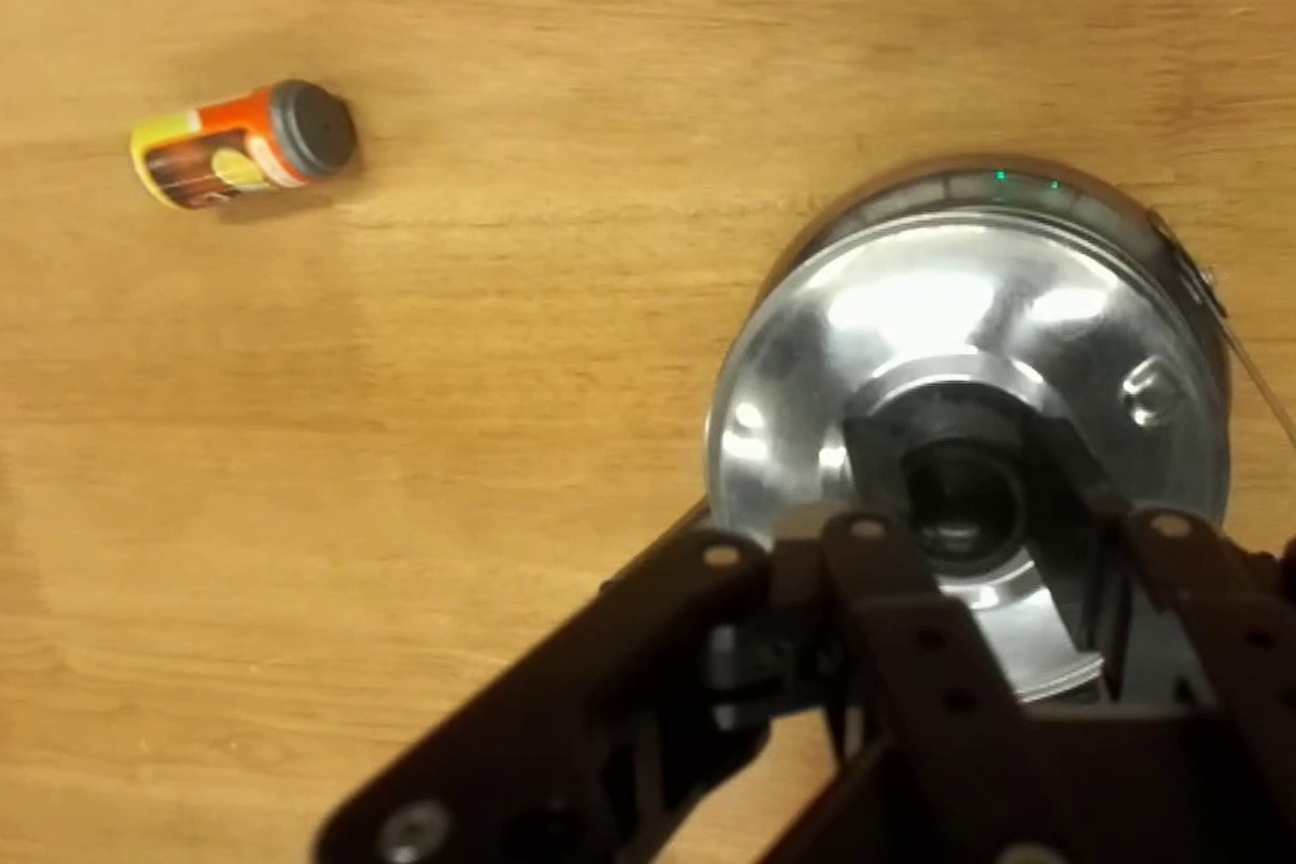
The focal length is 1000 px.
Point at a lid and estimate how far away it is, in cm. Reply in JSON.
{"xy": [933, 296], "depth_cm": 18.0}
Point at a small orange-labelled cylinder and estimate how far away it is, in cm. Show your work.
Location: (245, 148)
Edges: (232, 98), (255, 192)
Size in the image = √((255 − 232)² + (192 − 98)²) = 97 px
Physical size ≈ 2.6 cm
Depth = focal length × physical size ÷ size in the image = 1000 × 2.6 ÷ 97 = 26.8 cm
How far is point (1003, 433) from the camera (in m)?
0.18
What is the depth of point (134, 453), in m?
0.35
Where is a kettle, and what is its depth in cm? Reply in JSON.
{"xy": [1008, 191], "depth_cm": 18.4}
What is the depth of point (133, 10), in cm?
30.4
